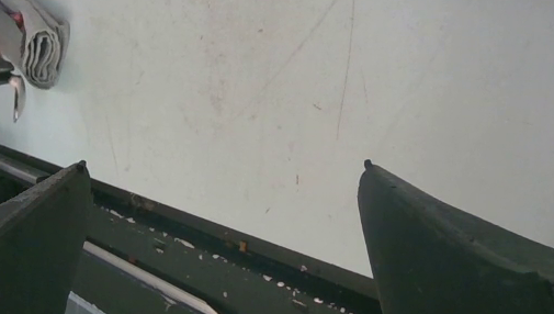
Q: Please report the distance between the lens and the spot at pixel 301,309. Answer in cm. Answer in JSON.
A: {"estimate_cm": 38.4}
Q: Please report the distance between the lens and the spot at pixel 49,299. Answer in cm. Answer in JSON.
A: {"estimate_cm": 11.1}
Q: Please report the distance between the lens and the spot at pixel 168,74. Answer in cm. Answer in JSON.
A: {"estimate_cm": 42.3}
Q: Please report the distance between the lens and the spot at pixel 476,303. Answer in cm. Answer in JSON.
A: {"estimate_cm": 8.5}
Q: Please report the distance between the lens and the spot at pixel 126,198. Answer in cm. Answer in JSON.
A: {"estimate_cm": 48.2}
Q: Please report the distance between the lens and the spot at pixel 553,62. Answer in cm. Answer in JSON.
A: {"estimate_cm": 27.1}
